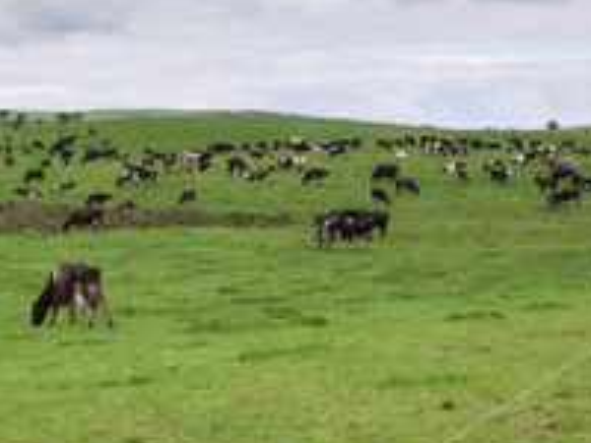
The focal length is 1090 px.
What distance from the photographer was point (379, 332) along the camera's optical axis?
22.4 m

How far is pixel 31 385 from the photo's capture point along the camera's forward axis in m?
17.1

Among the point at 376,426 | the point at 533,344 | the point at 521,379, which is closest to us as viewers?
the point at 376,426

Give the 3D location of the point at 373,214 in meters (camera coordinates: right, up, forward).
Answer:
(2.92, 0.24, 43.29)

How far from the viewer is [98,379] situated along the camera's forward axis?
17.3 metres

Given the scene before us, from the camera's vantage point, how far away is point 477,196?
206ft

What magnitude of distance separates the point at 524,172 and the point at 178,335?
51.3m

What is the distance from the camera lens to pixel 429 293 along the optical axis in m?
29.7

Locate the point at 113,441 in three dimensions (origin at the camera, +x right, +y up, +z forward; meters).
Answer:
(-2.24, -2.72, 13.20)

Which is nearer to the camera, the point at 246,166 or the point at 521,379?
the point at 521,379

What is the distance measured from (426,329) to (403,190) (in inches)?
1668

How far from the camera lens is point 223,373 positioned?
701 inches

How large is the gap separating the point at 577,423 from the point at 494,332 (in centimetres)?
785

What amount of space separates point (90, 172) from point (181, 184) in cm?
946

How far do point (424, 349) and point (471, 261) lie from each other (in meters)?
17.5

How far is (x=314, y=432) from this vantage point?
13.6 m

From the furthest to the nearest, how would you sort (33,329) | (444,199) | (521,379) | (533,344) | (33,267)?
(444,199), (33,267), (33,329), (533,344), (521,379)

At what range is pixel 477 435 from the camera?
13382 millimetres

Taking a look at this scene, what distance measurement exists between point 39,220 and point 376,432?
129 feet

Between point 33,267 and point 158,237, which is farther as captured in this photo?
point 158,237

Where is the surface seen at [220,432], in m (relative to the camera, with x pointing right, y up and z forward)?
(-0.96, -2.68, 13.70)

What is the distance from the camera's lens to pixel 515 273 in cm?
3391
